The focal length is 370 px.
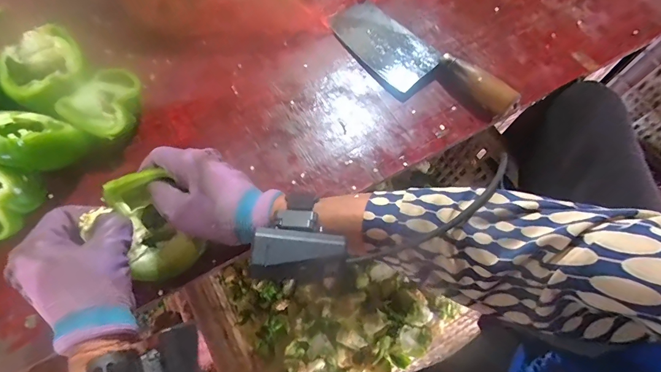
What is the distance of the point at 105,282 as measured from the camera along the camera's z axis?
0.266 m

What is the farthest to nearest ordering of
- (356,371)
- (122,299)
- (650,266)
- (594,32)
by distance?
(356,371) > (594,32) > (122,299) > (650,266)

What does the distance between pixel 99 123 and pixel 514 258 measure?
40.5cm

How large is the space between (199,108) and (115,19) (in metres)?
0.193

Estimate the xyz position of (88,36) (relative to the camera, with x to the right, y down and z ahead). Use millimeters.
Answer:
(-322, -198, 479)

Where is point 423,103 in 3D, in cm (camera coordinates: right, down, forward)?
(10.6, -9.4, 42.5)

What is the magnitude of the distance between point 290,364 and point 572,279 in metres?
0.444

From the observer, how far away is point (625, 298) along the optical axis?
0.208m

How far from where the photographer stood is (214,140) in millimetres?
411

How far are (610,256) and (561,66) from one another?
1.028 feet

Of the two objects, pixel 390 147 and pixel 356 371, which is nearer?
pixel 390 147

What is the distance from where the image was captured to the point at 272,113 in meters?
0.425

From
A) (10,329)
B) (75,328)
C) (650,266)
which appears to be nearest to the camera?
(650,266)

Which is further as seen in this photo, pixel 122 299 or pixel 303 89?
pixel 303 89

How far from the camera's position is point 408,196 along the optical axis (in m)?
0.290

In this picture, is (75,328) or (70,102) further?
(70,102)

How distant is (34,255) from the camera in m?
0.249

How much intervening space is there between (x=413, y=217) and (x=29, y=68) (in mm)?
442

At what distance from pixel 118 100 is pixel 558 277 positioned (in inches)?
16.88

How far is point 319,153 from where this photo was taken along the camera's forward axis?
0.402m

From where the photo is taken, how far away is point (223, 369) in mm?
537

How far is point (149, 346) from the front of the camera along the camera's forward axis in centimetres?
26.6

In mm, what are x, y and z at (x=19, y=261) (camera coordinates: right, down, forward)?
(-211, 51, 245)
